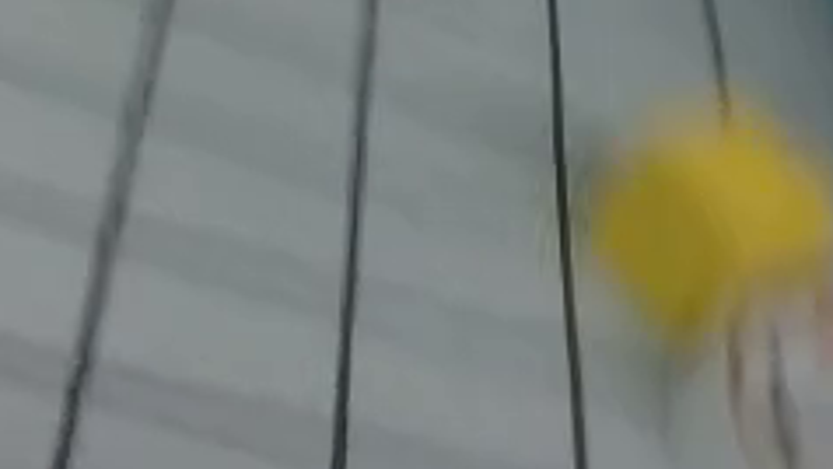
### Can the hand, opened 0.021 m, get around the yellow cube? Yes or no?
no

### distance camera the yellow cube
Tell me briefly.
The camera is 0.420 m from the yellow cube.

